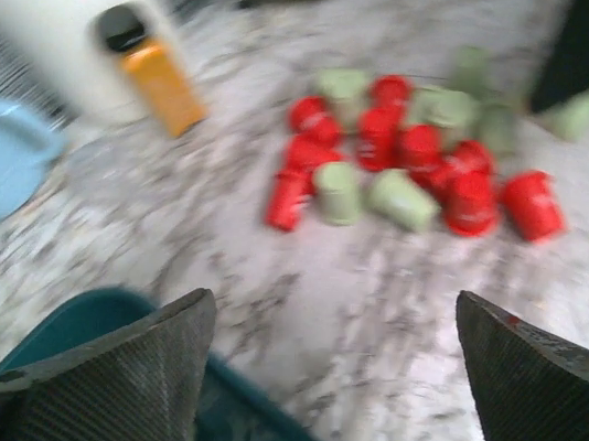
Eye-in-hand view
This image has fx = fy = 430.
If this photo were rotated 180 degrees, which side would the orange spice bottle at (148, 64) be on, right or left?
Right.
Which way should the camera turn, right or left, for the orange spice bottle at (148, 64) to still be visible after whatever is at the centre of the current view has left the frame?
Left.
